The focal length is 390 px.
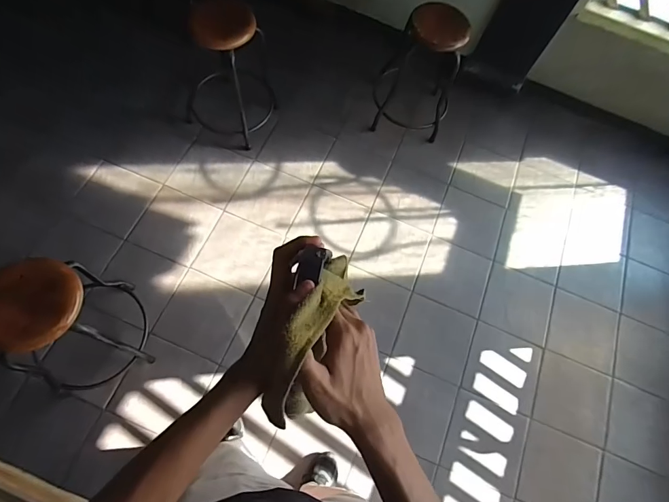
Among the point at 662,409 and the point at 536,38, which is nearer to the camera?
the point at 662,409

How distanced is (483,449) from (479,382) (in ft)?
0.760

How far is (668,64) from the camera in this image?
1.703 metres

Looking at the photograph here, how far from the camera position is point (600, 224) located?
176.2cm

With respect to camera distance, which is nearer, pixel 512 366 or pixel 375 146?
pixel 512 366

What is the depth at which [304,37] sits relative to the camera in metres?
1.777

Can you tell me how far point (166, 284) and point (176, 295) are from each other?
5.6cm

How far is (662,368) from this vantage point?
158.6 centimetres

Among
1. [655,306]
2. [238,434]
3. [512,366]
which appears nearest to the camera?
[238,434]

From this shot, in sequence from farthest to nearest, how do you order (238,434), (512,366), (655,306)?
(655,306) > (512,366) > (238,434)

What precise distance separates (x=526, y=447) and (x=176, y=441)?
1.462 metres

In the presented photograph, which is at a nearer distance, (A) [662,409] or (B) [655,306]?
(A) [662,409]

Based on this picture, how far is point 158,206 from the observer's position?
1.547 meters

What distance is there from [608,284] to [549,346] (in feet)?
1.327

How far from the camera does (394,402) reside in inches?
55.21

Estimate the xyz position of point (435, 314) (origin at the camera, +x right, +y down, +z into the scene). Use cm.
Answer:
(40.3, 25.8, 155.1)

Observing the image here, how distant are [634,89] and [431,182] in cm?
100.0

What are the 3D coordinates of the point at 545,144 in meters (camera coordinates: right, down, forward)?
(1.020, -0.515, 1.930)

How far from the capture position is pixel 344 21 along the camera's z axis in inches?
69.74

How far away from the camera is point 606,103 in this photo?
1.877 metres

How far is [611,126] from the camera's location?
75.39 inches

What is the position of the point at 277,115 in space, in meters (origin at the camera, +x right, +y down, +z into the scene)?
(-0.265, -0.620, 1.797)

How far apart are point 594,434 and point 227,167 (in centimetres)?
178.9
